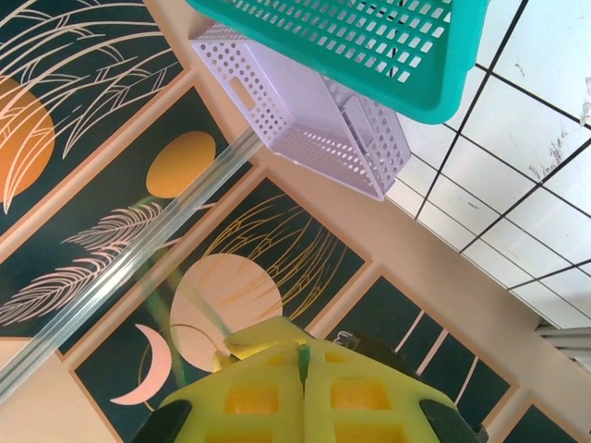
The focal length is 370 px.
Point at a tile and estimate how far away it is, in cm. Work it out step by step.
Location: (520, 129)
Edge pixels: (475, 107), (566, 157)
Size in pixels = √((566 − 475)² + (157 − 107)²) = 104 px
Actual size ≈ 9.4 cm
Depth = focal length × actual size ÷ size in pixels = 370 × 9.4 ÷ 104 = 33.4 cm
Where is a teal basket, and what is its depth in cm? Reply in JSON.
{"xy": [404, 53], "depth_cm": 27.4}
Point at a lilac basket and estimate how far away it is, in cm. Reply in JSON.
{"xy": [333, 131], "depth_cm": 64.4}
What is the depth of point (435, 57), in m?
0.261
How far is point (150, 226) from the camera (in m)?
0.841
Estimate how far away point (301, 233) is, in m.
0.818
